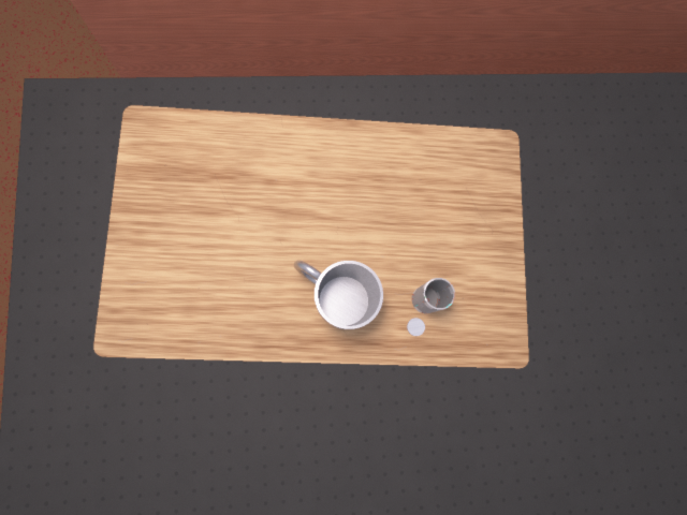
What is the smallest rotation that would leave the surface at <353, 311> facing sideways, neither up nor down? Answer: about 90 degrees
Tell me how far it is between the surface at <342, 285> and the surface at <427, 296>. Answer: about 4 inches
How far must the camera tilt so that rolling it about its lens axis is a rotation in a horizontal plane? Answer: about 12 degrees
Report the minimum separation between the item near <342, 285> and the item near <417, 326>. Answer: about 2 inches
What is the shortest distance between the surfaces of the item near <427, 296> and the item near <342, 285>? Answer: about 2 inches
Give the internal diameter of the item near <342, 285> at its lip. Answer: about 3 inches
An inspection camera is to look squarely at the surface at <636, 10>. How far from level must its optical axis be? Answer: about 0 degrees
